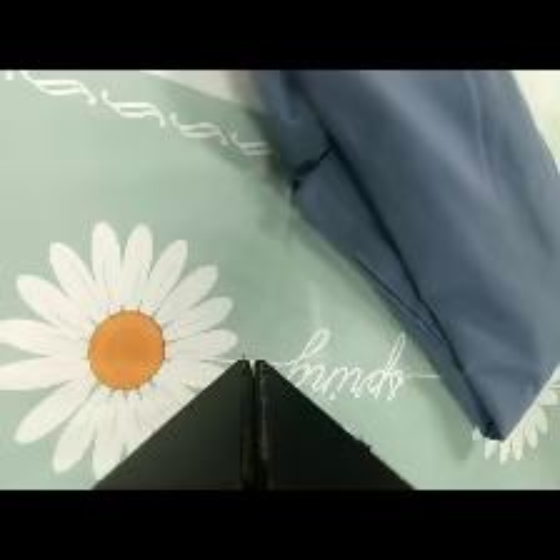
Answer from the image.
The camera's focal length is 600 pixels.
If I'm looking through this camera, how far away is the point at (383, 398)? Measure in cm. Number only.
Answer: 37.9
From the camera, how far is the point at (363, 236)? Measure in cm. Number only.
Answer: 36.1
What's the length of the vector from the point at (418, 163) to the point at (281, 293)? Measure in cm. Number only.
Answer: 10.0
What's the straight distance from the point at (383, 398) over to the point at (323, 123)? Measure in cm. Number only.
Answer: 17.4
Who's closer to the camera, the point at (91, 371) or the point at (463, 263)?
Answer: point at (91, 371)
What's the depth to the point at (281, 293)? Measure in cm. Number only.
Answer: 33.2
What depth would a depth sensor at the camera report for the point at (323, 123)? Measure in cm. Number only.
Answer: 31.7
